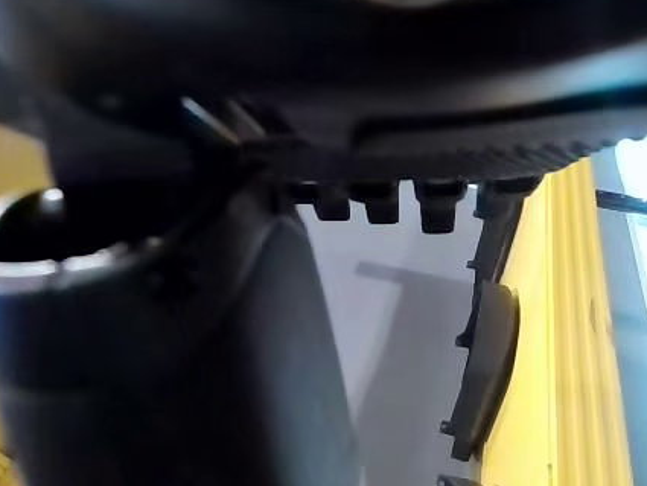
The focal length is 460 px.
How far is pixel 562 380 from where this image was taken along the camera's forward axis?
11.50 inches

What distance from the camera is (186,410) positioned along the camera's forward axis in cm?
5.6

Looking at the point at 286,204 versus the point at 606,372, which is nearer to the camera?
the point at 286,204

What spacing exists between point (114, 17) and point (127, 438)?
0.153 ft

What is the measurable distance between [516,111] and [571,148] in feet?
0.05

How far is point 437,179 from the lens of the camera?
7.2cm

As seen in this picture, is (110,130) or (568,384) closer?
(110,130)

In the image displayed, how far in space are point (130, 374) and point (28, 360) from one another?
0.01 m

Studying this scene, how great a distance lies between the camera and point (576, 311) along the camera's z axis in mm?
325

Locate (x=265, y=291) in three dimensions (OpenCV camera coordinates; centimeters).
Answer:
(-0.8, 0.7, 6.3)

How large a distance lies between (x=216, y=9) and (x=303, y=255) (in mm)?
36

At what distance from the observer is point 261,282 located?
6.3 centimetres

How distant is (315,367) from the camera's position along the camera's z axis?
0.07 meters

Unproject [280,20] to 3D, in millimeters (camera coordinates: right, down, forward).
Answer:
(-4, -24, 51)

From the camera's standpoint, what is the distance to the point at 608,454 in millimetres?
259

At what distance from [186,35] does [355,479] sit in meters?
0.08

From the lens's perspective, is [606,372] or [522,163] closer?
[522,163]

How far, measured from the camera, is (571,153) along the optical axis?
66 mm

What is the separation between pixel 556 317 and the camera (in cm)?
32.4

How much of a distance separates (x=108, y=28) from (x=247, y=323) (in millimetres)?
37

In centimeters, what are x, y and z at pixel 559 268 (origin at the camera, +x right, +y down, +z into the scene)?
(19.0, 2.1, 35.2)
